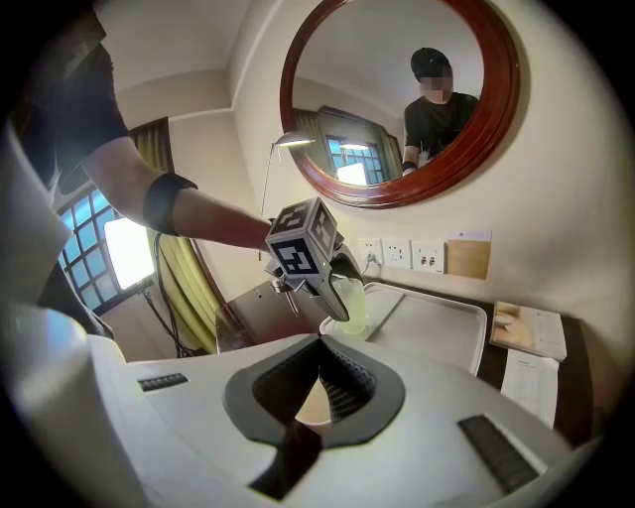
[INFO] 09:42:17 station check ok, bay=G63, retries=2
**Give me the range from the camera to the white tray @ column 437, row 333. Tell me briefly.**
About 231 millimeters.

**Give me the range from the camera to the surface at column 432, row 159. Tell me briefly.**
Somewhere near 241 millimeters.

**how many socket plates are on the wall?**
Three

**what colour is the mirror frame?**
Reddish brown

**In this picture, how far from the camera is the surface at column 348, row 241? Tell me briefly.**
576 millimeters or so.

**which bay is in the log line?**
G63

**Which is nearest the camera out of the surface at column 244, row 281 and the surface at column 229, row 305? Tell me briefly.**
the surface at column 229, row 305

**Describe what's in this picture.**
A wide-angle view over a gripper shows a person's arm with a second gripper holding a pale green item by a tray on a desk, with a wood-framed mirror on the wall above.

